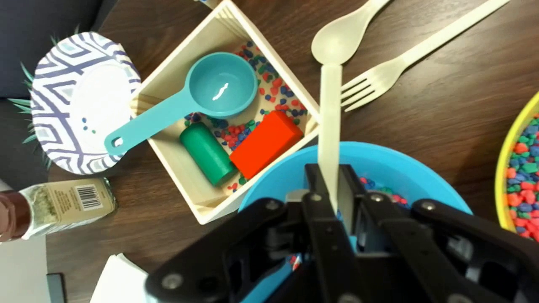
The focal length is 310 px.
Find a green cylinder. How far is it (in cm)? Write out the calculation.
Location: (207, 153)
Endpoints: (188, 125), (228, 180)
Size in the image = sqrt((228 - 188)^2 + (180 - 125)^2) = 68 px
True size: about 6.4 cm
Depth = focal length * true size / size in the image = 310 * 6.4 / 68 = 29.2 cm
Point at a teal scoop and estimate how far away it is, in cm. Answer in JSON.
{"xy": [223, 84], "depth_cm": 28.2}
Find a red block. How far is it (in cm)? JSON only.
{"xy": [267, 143], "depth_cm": 26.2}
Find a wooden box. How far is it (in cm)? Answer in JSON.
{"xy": [276, 61], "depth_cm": 23.3}
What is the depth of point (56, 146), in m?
0.344
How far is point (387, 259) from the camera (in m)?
0.095
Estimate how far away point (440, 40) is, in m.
0.247
